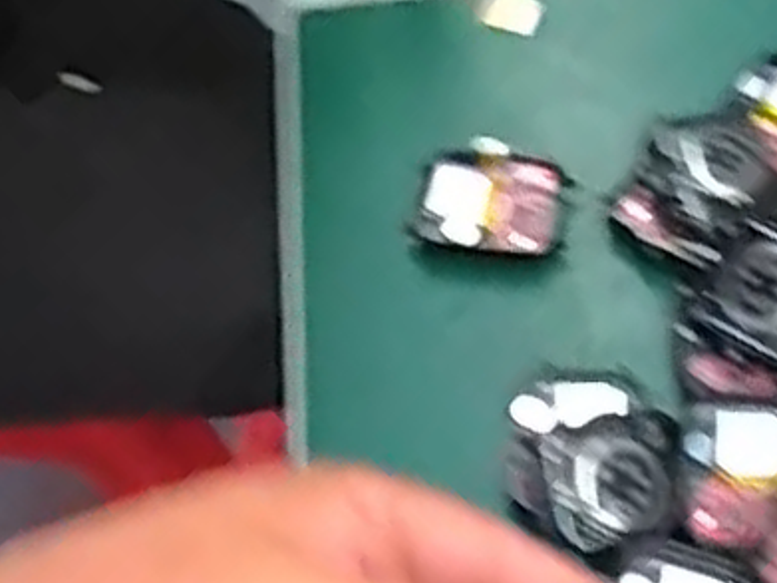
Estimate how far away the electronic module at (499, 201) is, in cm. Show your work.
Endpoints: (414, 203), (567, 202)
True size ~ 4.7 cm
Apparent size = sqrt((567 - 414)**2 + (203 - 202)**2) = 153 px
Focal length ~ 1350 px
Distance from the camera = focal length * true size / apparent size = 1350 * 4.7 / 153 = 41.5 cm
